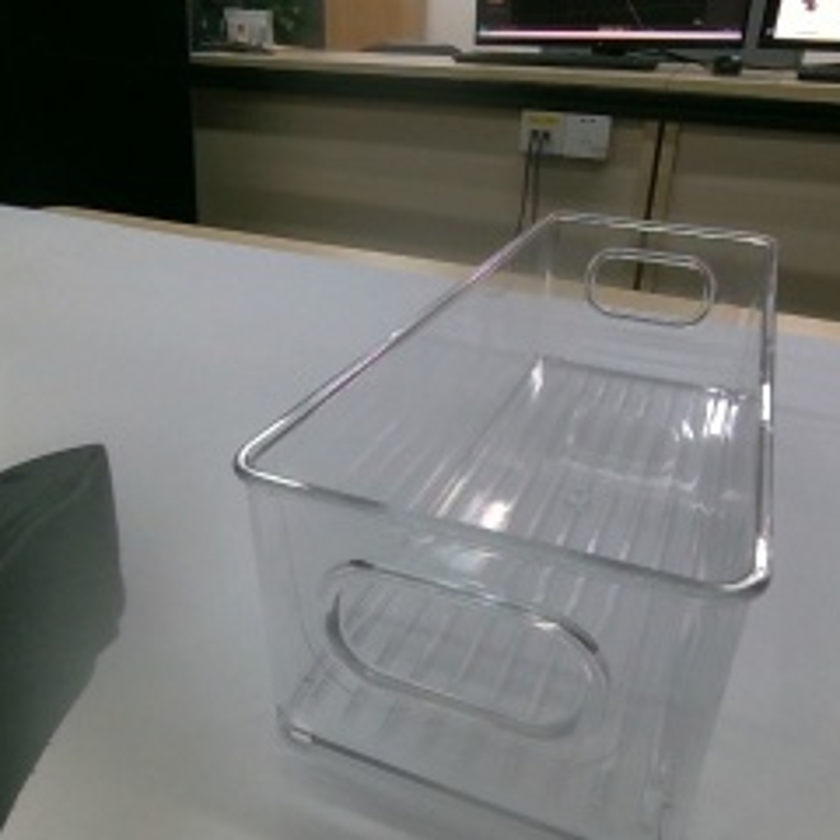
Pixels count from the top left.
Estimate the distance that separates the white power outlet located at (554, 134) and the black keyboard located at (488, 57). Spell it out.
thirty-five centimetres

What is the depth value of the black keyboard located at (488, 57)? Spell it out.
one hundred sixty-nine centimetres

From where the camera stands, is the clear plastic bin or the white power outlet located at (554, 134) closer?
the clear plastic bin

